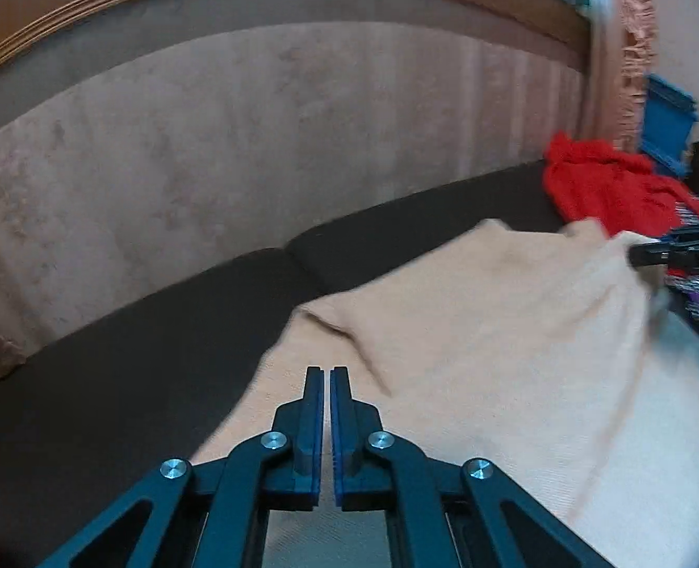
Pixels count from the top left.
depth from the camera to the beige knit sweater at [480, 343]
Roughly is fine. 22 centimeters.
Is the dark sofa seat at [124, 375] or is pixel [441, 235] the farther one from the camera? The farther one is pixel [441, 235].
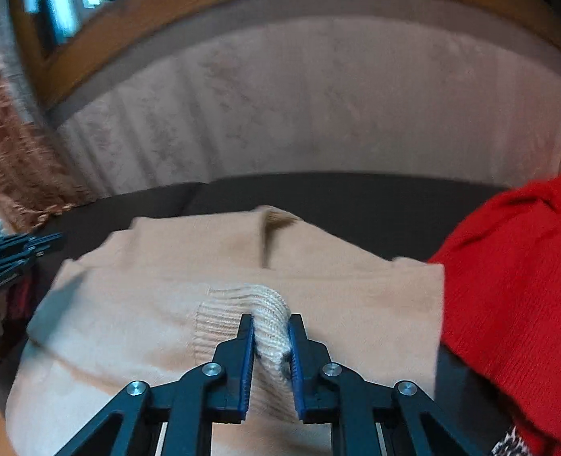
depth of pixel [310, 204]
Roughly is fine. 30 centimeters.
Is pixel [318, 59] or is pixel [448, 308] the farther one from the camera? The farther one is pixel [318, 59].
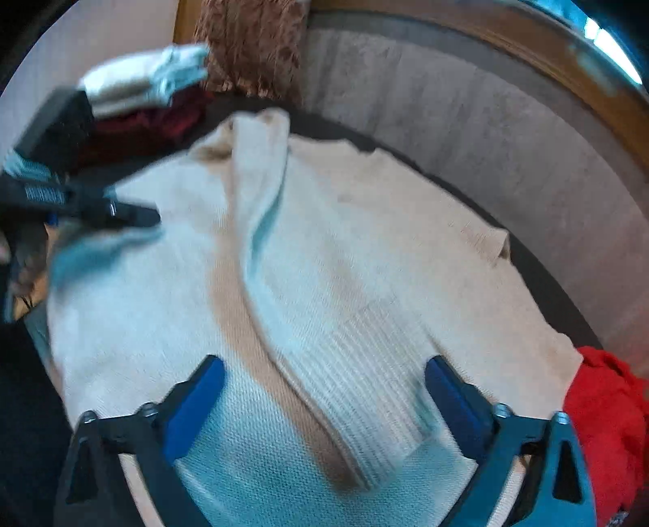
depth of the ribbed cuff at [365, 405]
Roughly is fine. 12 centimeters.
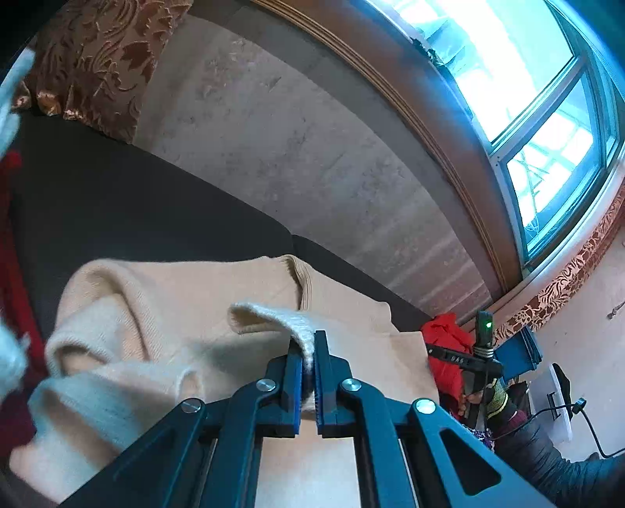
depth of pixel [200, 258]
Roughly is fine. 28 centimeters.
